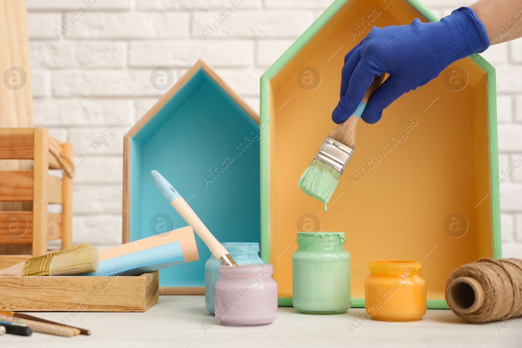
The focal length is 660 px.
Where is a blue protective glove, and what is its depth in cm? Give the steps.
Position in the image: (405, 60)
Edge pixels: (331, 113), (479, 20)
Span in pixels = √((479 − 331)² + (113 − 20)²) = 175 px
Physical span ≈ 19.0 cm
Depth = focal length × physical span / span in pixels = 660 × 19.0 / 175 = 71.7 cm
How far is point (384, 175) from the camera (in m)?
0.83
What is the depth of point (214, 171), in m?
0.95
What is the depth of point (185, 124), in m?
0.96
